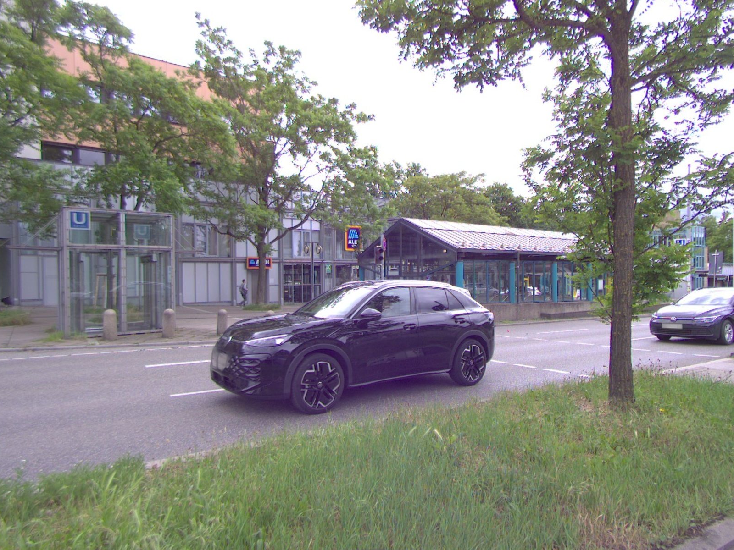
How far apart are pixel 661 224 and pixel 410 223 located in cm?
1642

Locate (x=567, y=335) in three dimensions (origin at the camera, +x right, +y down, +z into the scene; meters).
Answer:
(5.88, 1.70, 13.14)

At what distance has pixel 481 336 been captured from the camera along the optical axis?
7.06 meters

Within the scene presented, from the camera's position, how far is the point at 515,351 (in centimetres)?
993

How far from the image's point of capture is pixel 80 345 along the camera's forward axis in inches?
448

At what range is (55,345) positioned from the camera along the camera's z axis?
11269mm

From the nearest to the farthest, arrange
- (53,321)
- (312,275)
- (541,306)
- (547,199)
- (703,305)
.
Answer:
(547,199)
(703,305)
(53,321)
(541,306)
(312,275)

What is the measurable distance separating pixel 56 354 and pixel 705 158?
39.3 feet

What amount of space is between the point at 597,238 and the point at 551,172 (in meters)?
1.08

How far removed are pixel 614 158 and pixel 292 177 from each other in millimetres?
21189

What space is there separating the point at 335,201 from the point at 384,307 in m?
18.6

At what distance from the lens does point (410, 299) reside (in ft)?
22.7

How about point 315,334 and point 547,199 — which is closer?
point 547,199

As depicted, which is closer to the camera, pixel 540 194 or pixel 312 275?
pixel 540 194

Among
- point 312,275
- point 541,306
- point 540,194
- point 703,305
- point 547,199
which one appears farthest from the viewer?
point 312,275

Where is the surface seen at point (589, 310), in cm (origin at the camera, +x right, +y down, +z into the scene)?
(224, 35, 453)

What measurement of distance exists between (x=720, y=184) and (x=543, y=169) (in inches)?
57.6

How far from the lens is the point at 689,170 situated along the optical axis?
477 cm

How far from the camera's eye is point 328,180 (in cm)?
2686

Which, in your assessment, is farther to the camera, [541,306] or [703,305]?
[541,306]

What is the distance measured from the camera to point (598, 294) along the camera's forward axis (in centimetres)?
466

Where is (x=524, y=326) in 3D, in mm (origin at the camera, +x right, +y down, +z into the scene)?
(5776, 1813, 16472)

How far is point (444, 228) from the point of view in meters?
21.1
